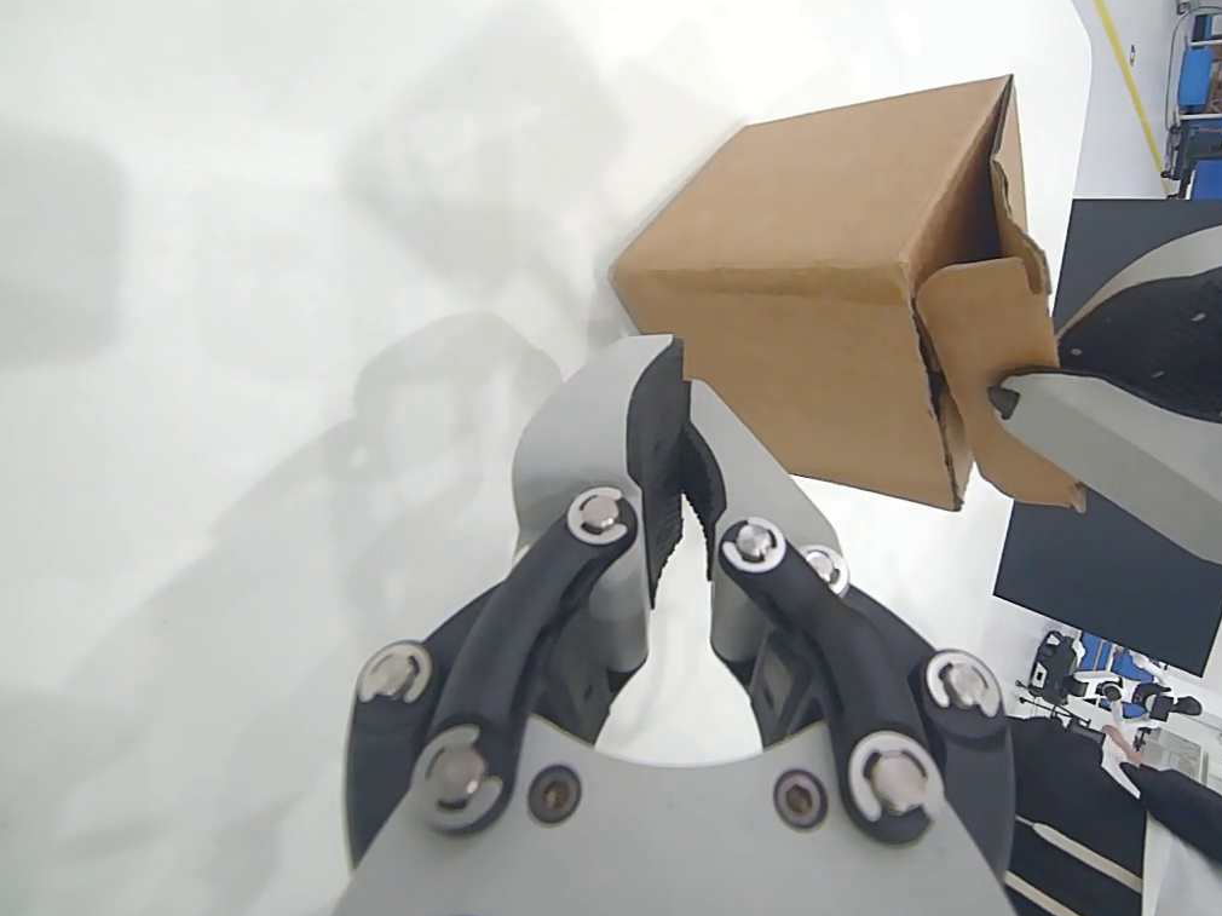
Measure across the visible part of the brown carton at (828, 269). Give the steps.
Physical size ≈ 11.2 cm
Endpoints: (800, 117), (870, 489)
Apparent size = √((870 - 800)² + (489 - 117)²) = 379 px
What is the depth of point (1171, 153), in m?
5.424
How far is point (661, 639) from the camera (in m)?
0.214
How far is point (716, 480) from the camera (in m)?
0.099
